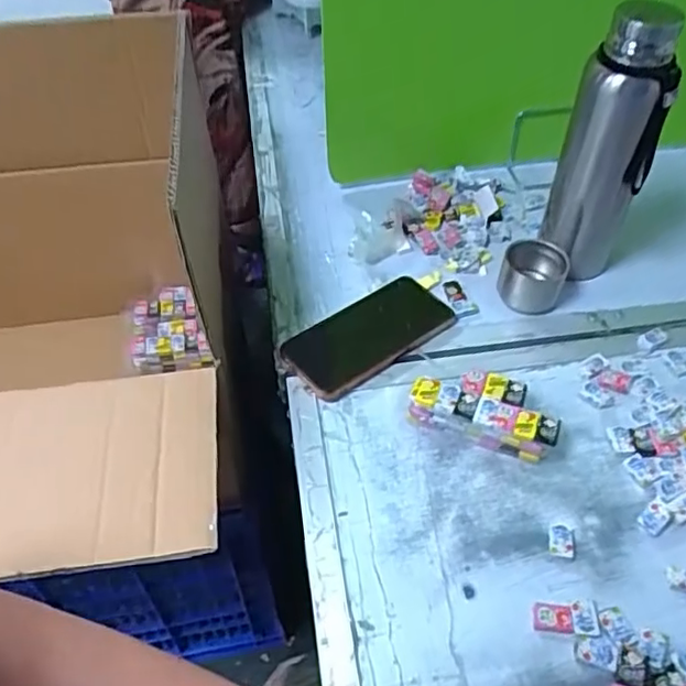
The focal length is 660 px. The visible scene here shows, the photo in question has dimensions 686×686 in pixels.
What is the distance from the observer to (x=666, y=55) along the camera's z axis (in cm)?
52.8

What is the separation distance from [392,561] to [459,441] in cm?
11.9

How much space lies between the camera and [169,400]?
1.776 feet

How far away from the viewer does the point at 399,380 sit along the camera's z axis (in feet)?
2.016

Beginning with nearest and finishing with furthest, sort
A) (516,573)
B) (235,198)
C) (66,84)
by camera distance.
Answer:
(516,573) → (66,84) → (235,198)

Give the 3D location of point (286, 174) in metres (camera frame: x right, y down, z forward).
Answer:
(-0.070, -0.212, 0.825)

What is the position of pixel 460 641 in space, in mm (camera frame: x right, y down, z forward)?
(83, 209, 464)

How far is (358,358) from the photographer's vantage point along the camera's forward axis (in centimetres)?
69.8

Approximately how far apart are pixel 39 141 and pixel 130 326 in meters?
0.272

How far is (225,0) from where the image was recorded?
100.6cm

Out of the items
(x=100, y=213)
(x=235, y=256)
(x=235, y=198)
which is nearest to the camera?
(x=100, y=213)

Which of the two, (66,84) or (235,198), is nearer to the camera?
(66,84)

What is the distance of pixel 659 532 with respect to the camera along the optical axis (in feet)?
1.659

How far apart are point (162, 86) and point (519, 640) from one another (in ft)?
1.960

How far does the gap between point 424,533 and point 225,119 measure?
801 millimetres

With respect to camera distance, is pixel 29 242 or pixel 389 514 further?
pixel 29 242

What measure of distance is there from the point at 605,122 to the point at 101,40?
46.1 centimetres

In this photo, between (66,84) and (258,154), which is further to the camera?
(258,154)

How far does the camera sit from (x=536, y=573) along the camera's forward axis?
49.4 cm

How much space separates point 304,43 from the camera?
41.42 inches

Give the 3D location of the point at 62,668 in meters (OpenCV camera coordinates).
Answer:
(-0.143, 0.166, 0.340)

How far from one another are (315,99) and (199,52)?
0.808ft

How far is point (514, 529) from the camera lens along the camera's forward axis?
0.517 m
